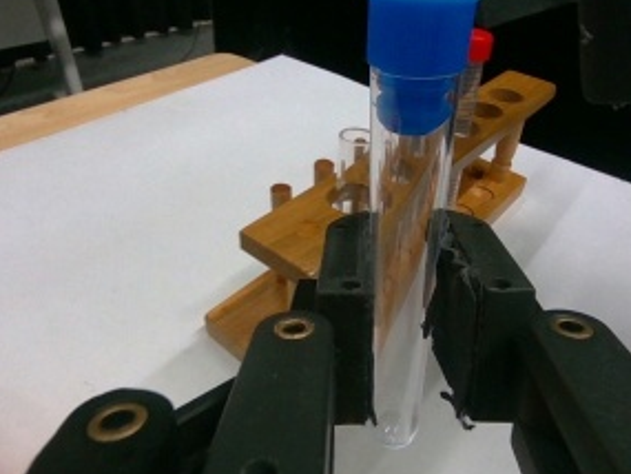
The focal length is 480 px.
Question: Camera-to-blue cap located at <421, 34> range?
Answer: about 2.2 in

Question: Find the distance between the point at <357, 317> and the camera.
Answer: about 3.1 in

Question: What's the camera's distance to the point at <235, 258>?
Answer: about 11.5 in

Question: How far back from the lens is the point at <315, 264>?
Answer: about 6.5 in

